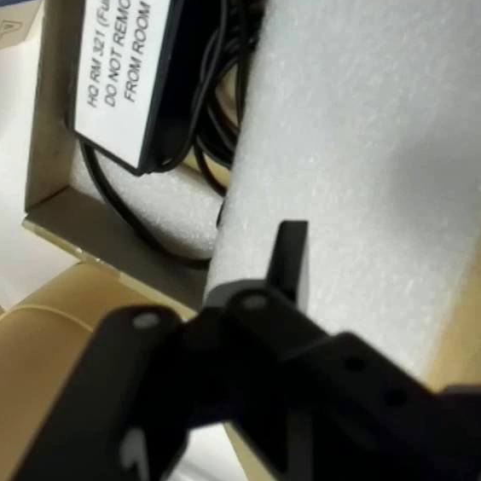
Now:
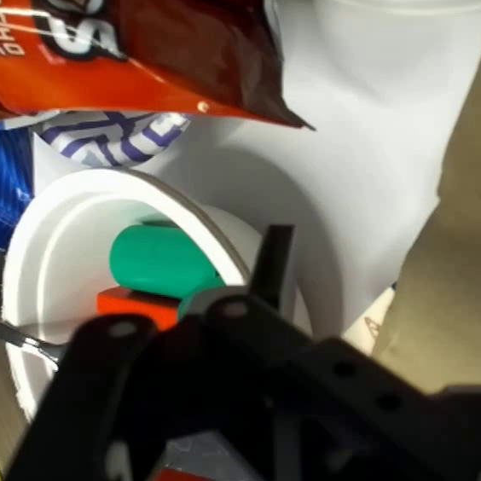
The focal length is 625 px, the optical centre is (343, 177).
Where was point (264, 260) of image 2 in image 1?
on the gripper
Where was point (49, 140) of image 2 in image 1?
out of view
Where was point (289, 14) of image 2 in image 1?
out of view
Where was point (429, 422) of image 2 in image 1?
on the gripper
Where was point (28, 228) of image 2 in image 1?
out of view
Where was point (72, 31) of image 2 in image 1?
out of view
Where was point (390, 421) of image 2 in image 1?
on the gripper
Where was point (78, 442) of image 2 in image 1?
on the gripper
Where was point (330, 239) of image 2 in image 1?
out of view
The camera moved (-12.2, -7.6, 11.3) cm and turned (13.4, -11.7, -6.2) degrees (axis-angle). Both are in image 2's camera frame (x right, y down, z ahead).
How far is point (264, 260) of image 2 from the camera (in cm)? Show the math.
Match in image 1: it moves with the camera, so can't triangulate
Depth: about 13.5 cm
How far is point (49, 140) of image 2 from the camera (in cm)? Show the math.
Match in image 1: out of view, so can't triangulate
Depth: about 27.8 cm
